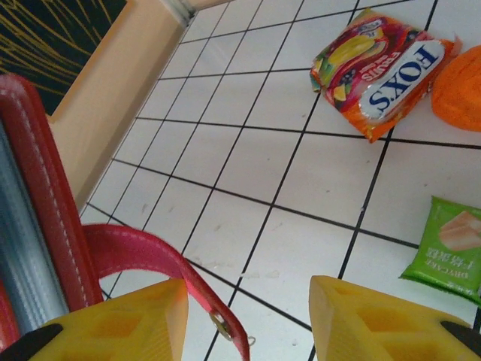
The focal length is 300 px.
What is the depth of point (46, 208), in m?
0.076
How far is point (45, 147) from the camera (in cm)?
7.3
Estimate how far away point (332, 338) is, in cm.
7.0
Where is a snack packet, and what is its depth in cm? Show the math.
Pixel: (383, 75)
Endpoints: (338, 110), (415, 27)
Span in the image = √((415 - 338)² + (110 - 27)²) = 113 px
Physical span ≈ 11.3 cm
Depth = focal length × physical span / span in the image = 300 × 11.3 / 113 = 30.0 cm
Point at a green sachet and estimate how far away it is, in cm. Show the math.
Pixel: (450, 252)
Endpoints: (441, 290), (472, 207)
Span in the image = √((472 - 441)² + (290 - 207)²) = 89 px
Physical span ≈ 6.8 cm
Depth = focal length × physical span / span in the image = 300 × 6.8 / 89 = 22.9 cm
